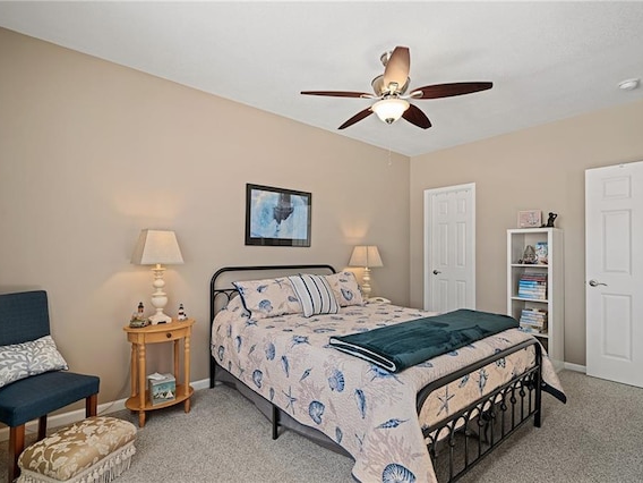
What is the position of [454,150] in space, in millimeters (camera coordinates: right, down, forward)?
(1891, -1295, 5241)

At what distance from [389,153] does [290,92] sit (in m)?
2.33

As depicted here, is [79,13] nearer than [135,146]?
Yes

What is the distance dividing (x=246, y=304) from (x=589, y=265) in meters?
3.59

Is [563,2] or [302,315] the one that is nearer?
[563,2]

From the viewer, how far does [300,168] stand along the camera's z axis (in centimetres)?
434

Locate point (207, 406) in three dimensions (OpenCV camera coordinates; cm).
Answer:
(-94, 136, 310)

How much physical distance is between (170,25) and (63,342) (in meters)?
2.40

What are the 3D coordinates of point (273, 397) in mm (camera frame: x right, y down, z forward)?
(-327, 1062, 2545)

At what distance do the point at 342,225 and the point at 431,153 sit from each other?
1902 millimetres

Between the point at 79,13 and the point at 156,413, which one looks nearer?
the point at 79,13

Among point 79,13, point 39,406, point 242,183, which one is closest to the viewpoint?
point 39,406

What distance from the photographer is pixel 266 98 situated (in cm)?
369

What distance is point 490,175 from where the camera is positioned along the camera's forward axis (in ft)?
15.9

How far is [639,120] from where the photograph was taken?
3.66 meters

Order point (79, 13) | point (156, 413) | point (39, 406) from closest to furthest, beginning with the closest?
1. point (39, 406)
2. point (79, 13)
3. point (156, 413)

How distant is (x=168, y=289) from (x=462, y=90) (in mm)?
2836

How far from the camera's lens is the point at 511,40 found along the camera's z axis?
2.61m

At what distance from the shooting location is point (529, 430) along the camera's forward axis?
8.66ft

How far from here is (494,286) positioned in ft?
15.7

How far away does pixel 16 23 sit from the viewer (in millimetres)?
2553

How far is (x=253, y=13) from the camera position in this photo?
2363mm

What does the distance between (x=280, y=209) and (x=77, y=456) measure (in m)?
2.74
